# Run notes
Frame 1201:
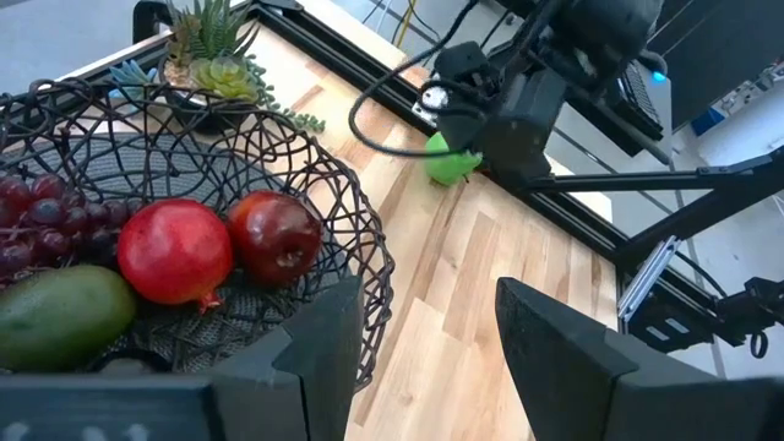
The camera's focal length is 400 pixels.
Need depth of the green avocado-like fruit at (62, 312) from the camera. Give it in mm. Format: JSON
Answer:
{"estimate_mm": 249}
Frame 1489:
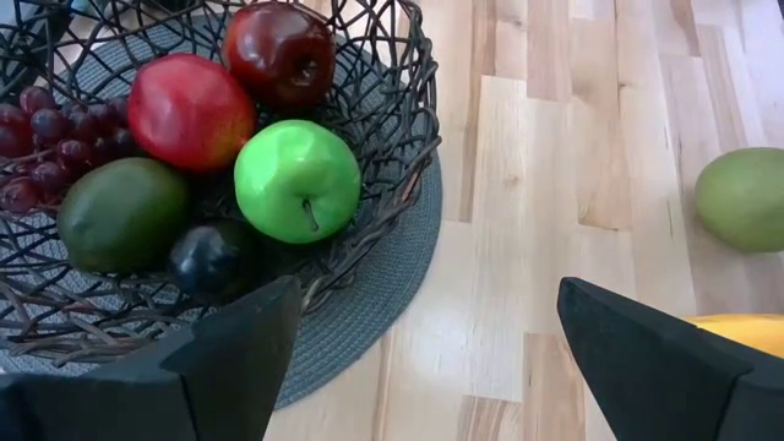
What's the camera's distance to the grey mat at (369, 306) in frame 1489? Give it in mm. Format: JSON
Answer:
{"estimate_mm": 299}
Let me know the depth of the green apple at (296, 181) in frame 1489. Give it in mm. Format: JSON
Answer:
{"estimate_mm": 236}
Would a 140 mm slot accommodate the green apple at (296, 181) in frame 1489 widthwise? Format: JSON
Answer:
{"estimate": true}
